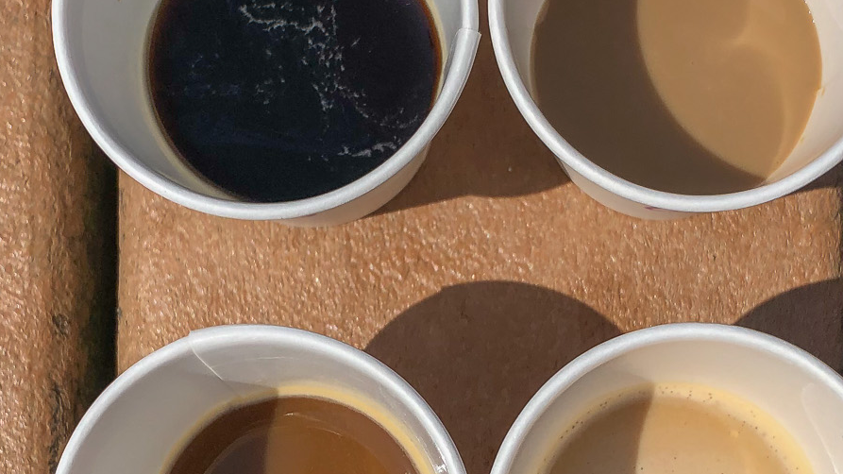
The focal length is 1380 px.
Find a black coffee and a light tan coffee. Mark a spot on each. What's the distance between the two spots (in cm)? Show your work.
Black coffee: pixel (291, 60), depth ≈ 28.7 cm
Light tan coffee: pixel (678, 60), depth ≈ 28.7 cm
Difference in the image plane ≈ 8.1 cm
Depth difference = 28.7 − 28.7 = 0.0 cm
Distance = √(difference in the image plane² + depth difference²) = √(8.1² + 0.0²) = 8.1 cm
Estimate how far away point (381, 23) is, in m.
0.29
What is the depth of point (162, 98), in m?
0.29
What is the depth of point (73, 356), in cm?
29.5
